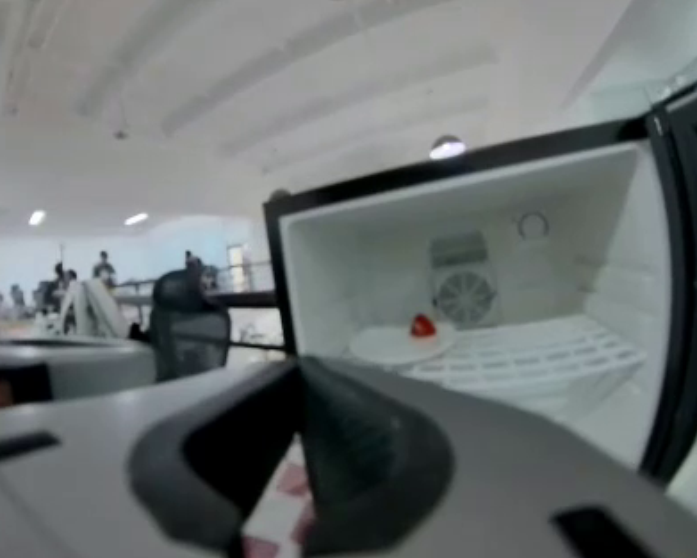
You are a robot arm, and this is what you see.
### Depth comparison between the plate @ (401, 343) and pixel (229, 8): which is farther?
Pixel (229, 8).

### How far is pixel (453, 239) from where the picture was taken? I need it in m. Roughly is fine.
0.41 m.

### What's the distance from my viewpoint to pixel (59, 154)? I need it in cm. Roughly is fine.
206 cm.

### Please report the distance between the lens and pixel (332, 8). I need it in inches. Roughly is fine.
77 in.

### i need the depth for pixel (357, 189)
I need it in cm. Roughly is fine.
24 cm.

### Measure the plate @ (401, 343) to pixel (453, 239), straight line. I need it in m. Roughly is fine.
0.18 m.

